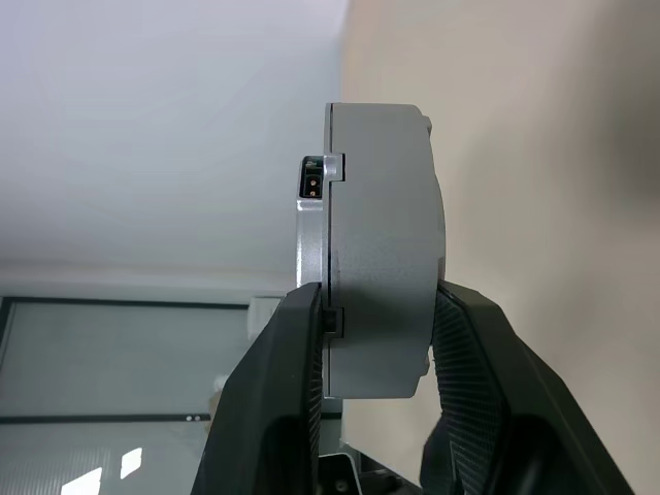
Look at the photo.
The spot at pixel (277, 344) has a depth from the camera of 70 mm.
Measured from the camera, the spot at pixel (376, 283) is 91 mm away.
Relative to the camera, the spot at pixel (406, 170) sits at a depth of 99 mm.
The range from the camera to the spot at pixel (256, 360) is 69 mm.
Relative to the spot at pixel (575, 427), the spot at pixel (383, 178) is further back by 36 mm.
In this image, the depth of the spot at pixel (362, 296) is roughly 91 mm.
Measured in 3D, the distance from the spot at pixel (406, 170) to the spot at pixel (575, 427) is 62 mm.
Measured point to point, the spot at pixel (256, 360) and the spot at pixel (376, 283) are 34 mm apart.
